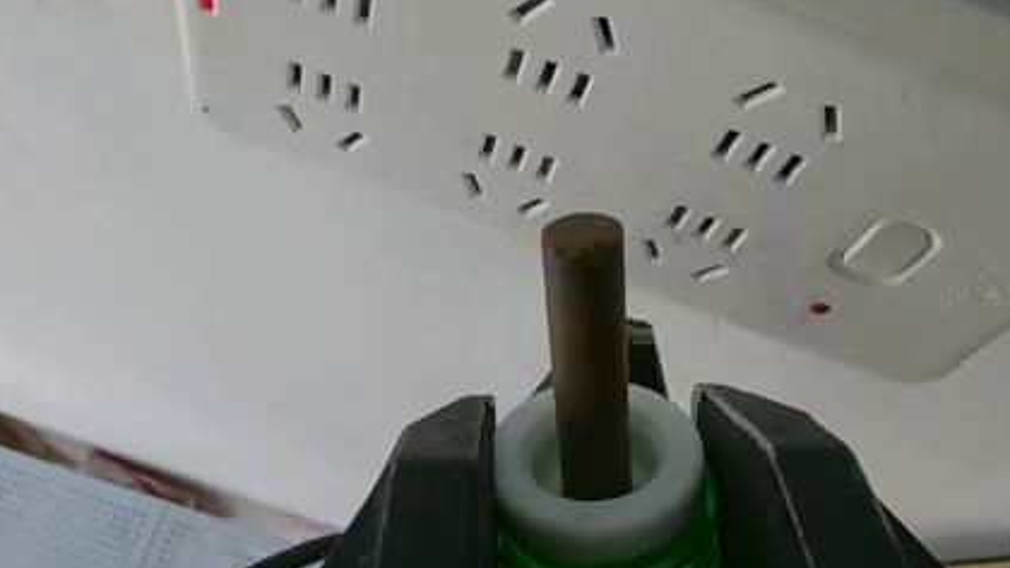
In the real world, the longest dimension of the brown wick rod is about 1 in.
The small white cap sits 3 in from the camera.
From the lens, the brown wick rod is about 3 in away.
